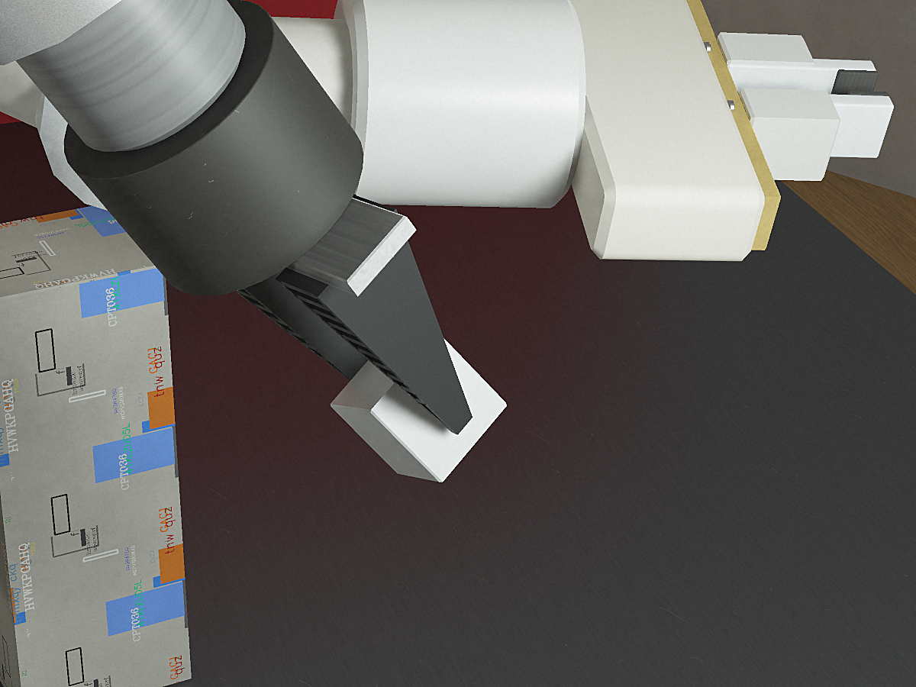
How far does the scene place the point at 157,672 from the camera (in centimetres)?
94.8

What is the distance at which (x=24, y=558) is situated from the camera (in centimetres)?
89.4

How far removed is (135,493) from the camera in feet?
2.969

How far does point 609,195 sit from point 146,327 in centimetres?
24.7

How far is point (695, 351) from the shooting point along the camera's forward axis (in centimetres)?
122.3

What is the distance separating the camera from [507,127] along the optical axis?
715 mm

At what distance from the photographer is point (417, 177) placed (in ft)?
2.367

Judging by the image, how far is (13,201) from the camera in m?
1.395

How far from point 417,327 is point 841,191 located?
2735 mm

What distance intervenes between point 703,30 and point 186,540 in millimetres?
400

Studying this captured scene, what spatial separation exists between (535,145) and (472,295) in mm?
564

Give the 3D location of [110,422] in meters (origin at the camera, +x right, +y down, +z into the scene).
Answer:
(-0.136, 0.031, 0.886)

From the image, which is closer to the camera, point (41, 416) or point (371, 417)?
point (371, 417)

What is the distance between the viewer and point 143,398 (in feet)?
2.913

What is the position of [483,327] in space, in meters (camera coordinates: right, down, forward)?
(0.014, -0.009, 1.247)

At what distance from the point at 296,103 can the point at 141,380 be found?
331mm

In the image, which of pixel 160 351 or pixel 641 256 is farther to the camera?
pixel 160 351

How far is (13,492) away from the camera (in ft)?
2.883

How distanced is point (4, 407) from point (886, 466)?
0.462m

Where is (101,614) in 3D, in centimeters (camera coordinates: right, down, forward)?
(-14.5, 11.1, 92.2)

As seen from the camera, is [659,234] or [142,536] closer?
[659,234]

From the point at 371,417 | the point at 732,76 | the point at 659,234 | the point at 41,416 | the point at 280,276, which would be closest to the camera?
the point at 280,276

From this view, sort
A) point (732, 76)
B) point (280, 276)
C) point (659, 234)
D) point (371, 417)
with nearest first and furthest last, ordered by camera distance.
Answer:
point (280, 276) < point (371, 417) < point (659, 234) < point (732, 76)
